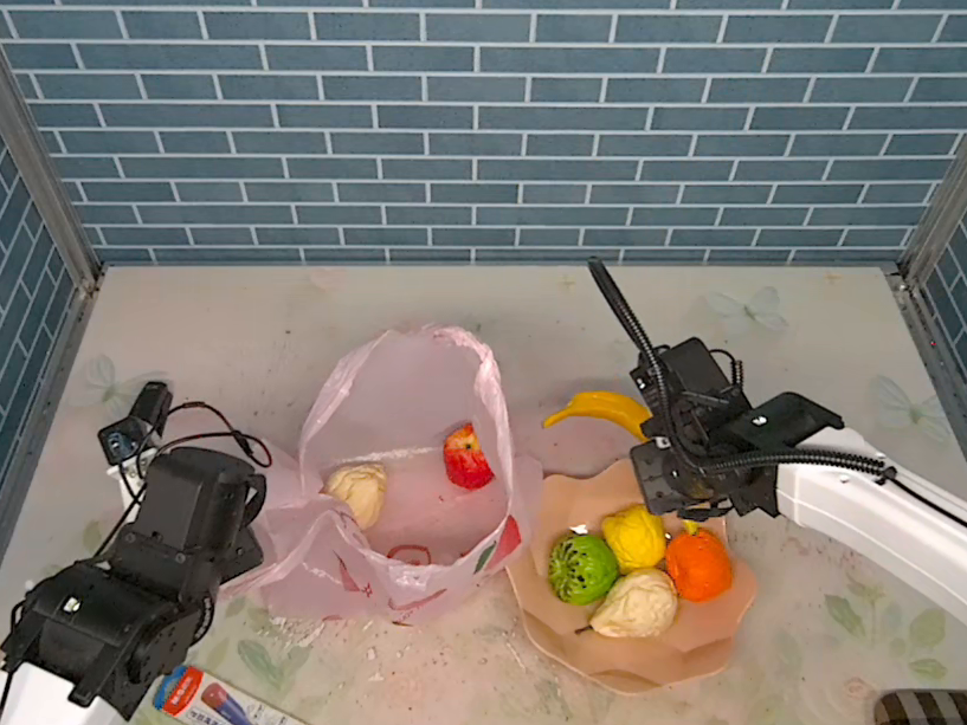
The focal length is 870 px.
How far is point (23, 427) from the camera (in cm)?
111.5
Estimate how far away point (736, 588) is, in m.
0.875
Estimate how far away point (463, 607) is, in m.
0.912
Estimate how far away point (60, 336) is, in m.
1.213
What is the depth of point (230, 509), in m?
0.574
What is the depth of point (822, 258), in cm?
127.9
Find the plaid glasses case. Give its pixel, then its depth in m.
(913, 724), 0.811 m
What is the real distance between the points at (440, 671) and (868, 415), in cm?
61.9
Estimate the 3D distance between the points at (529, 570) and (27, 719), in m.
0.539
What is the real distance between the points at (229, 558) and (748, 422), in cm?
40.6
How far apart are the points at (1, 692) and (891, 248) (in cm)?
122.2
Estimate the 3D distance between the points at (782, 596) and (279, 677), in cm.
52.9
